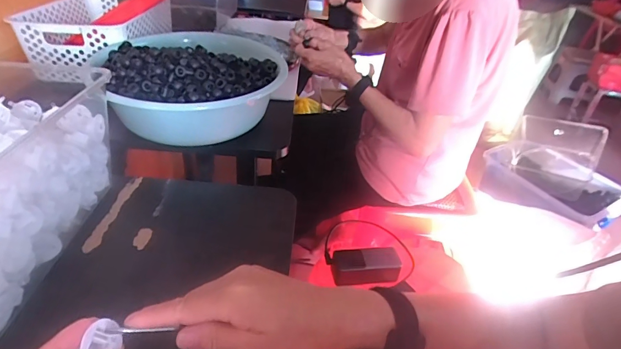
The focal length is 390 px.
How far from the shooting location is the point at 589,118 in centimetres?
239.5

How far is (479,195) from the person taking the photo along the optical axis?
138.5cm

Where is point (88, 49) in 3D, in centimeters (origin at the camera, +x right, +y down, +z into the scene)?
(-38.5, -21.7, 67.8)

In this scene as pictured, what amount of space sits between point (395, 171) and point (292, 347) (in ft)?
2.113

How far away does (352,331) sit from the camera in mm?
285

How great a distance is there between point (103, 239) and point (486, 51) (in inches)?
26.64

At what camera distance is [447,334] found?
328mm

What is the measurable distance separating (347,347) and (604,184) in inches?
62.21

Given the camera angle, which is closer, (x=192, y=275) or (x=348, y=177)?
(x=192, y=275)

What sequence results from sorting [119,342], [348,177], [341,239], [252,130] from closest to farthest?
[119,342], [252,130], [348,177], [341,239]

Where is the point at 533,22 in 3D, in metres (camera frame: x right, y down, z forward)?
(1.202, -0.819, 2.116)

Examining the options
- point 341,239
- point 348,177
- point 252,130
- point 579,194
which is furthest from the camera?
point 579,194

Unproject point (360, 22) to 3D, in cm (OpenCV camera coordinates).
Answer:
(30.7, -93.8, 241.4)

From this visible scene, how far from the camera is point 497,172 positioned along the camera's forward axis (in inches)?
62.61

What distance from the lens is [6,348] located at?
321mm

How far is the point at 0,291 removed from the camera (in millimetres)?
327

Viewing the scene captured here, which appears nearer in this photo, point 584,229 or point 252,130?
point 252,130

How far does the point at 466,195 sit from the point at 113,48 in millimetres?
829

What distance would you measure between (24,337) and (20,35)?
1.860 ft

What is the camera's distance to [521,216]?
4.317 ft

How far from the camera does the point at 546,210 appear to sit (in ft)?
4.450

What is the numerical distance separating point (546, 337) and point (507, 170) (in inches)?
55.71

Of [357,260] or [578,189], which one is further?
[578,189]
